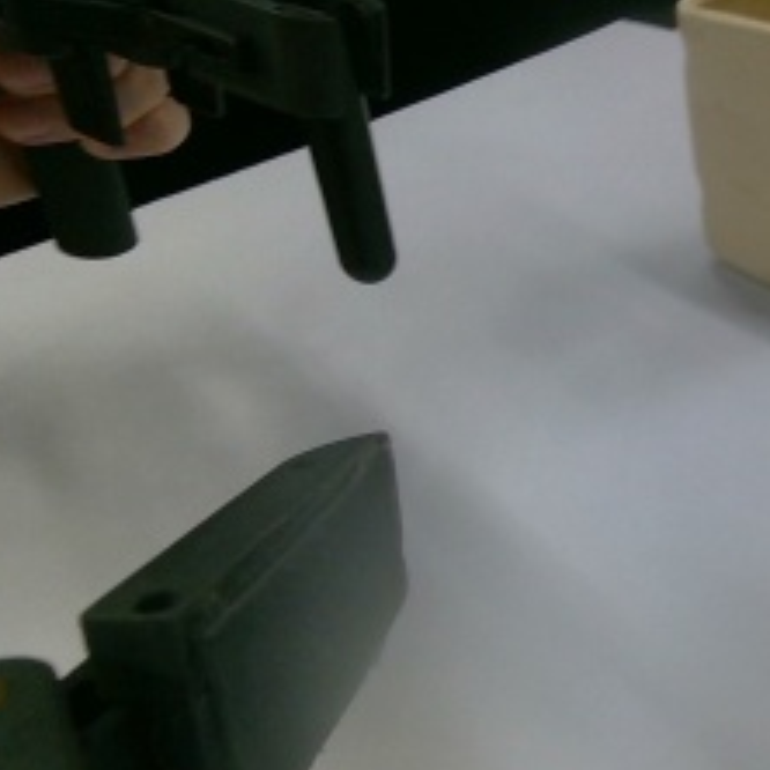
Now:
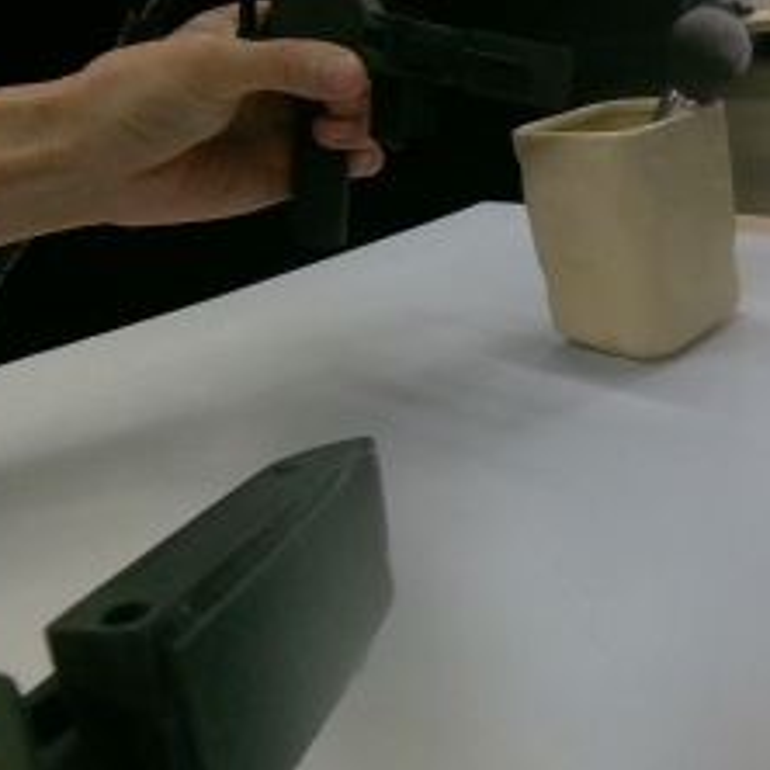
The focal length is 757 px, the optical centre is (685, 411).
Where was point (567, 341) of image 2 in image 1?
[718, 261]
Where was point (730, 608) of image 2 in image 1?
out of view
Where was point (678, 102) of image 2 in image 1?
out of view
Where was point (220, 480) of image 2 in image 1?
[344, 411]
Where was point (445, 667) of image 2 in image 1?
[582, 736]
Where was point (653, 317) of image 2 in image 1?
out of view
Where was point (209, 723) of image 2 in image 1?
on the gripper
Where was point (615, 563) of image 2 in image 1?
out of view
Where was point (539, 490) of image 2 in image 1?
[686, 490]
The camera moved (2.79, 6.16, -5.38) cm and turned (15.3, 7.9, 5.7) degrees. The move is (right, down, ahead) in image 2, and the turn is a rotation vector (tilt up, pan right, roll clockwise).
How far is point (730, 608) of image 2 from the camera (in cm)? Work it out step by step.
In image 1: out of view, so can't triangulate
Depth ≈ 22.0 cm
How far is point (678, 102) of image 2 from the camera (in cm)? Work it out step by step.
In image 1: out of view, so can't triangulate
Depth ≈ 34.6 cm
